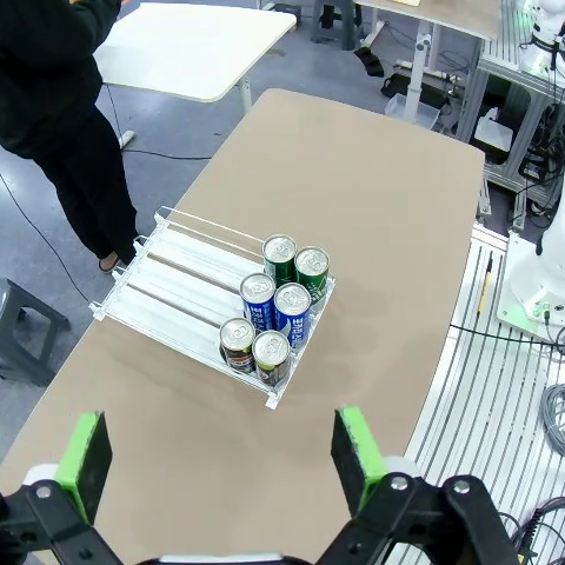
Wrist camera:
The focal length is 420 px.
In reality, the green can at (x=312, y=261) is 4.4 centimeters wide.
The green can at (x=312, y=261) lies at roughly 61.1 centimeters from the camera.
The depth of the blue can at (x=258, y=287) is 60.3 centimeters.
